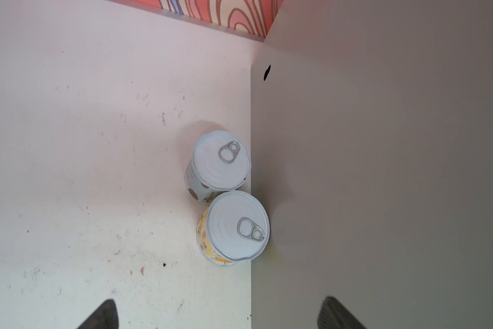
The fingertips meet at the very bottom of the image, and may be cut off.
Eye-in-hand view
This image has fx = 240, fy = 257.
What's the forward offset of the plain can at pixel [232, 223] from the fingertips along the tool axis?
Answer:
160 millimeters.
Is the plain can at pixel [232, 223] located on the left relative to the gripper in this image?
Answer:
No.
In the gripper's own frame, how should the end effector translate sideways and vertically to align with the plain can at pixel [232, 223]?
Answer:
Right 21 millimeters and down 80 millimeters.
